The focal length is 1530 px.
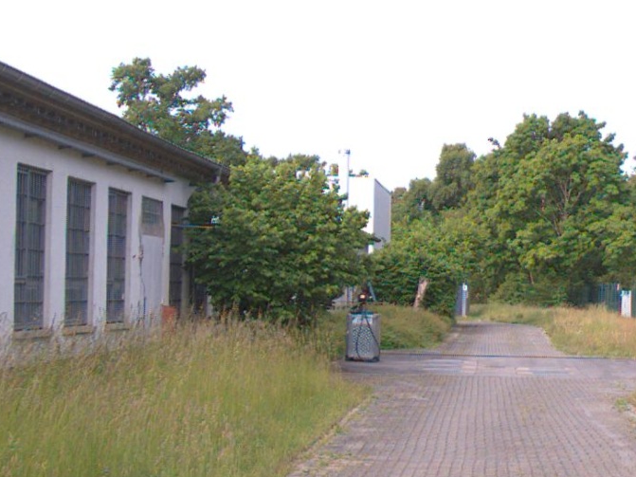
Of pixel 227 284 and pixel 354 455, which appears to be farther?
pixel 227 284

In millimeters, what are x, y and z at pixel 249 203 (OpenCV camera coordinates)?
(-1384, -698, 32451)

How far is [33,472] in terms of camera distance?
30.9 ft

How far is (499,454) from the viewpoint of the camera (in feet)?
54.8

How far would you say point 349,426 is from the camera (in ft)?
65.6

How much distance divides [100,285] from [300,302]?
268 inches

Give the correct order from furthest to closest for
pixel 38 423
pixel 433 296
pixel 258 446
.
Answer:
pixel 433 296 → pixel 258 446 → pixel 38 423

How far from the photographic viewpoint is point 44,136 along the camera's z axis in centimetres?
2219

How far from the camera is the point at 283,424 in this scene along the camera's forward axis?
684 inches

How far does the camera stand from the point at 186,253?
31.4 meters

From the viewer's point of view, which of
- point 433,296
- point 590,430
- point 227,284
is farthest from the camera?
point 433,296

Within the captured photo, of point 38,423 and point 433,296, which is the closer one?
point 38,423

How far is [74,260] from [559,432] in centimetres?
911

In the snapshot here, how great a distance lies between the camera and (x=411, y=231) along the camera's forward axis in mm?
77031

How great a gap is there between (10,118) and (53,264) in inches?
114

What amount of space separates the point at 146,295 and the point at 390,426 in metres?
10.2

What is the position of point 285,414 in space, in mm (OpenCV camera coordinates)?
(-367, 1961, 18054)

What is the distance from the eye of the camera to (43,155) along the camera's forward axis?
22.9 m

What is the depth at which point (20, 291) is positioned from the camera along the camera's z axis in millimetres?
22331

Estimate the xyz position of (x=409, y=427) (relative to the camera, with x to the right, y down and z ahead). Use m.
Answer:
(1.20, 2.36, 20.12)

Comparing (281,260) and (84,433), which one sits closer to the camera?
(84,433)

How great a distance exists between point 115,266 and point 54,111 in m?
5.69

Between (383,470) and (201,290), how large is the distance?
21052mm
